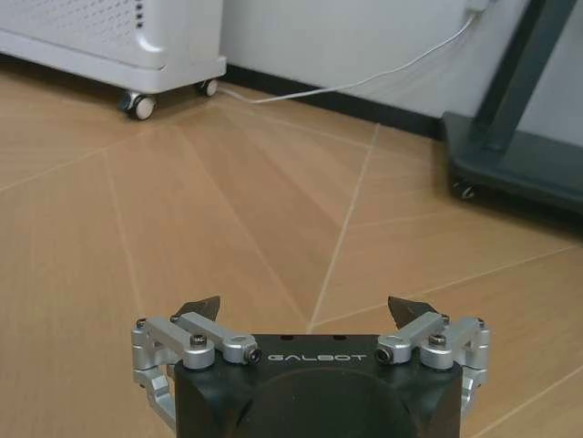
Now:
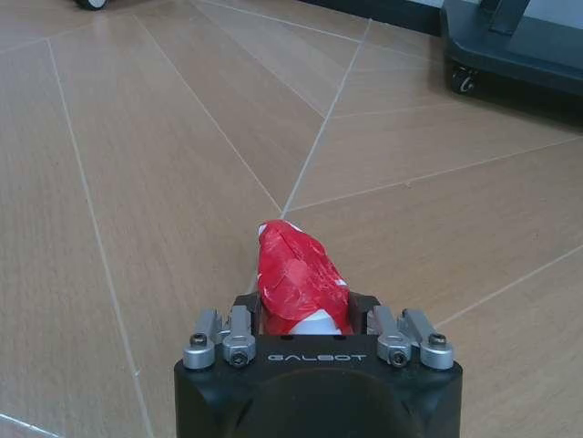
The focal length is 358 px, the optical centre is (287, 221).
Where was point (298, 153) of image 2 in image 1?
[320, 265]
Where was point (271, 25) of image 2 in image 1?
[292, 132]
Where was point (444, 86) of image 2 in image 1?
[447, 192]
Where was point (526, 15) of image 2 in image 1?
[517, 129]
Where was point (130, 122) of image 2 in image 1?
[174, 234]
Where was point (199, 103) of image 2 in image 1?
[233, 213]
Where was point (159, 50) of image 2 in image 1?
[197, 160]
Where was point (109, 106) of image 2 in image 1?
[156, 217]
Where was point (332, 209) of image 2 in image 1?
[353, 323]
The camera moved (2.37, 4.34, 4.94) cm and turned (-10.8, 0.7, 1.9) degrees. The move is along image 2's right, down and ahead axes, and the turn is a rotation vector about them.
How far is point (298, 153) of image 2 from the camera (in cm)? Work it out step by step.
Match in image 1: (320, 265)
Lens distortion: small
With the camera's turn undone = (320, 265) rotated by (10.8, -0.7, -1.9) degrees = (316, 196)
Disparity in y = 196 − 153 = 43 px
Pixels from centre = 196 − 221 = -25 px
Depth = (focal length × move down − pixels from centre × move ahead) ÷ disparity = (358 × 4.34 − (-25) × 4.94) ÷ 43 = (1553.72 − (-123.5)) ÷ 43 = 1677.22 ÷ 43 = 39.0 cm
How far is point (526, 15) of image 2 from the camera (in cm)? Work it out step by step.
Match in image 1: (517, 129)
Lens distortion: small
With the camera's turn undone = (517, 129) rotated by (10.8, -0.7, -1.9) degrees = (523, 45)
Disparity in y = 45 − 15 = 30 px
Pixels from centre = 45 − 221 = -176 px
Depth = (focal length × move down − pixels from centre × move ahead) ÷ disparity = (358 × 4.34 − (-176) × 4.94) ÷ 30 = (1553.72 − (-869.44)) ÷ 30 = 2423.16 ÷ 30 = 80.8 cm
